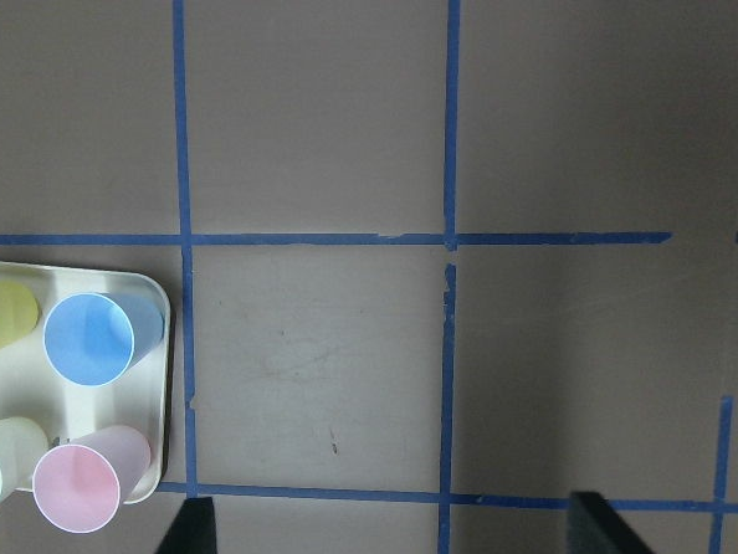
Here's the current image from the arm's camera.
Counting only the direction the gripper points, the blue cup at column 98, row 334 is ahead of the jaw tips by 35.7 centimetres.
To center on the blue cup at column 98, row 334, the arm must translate left.
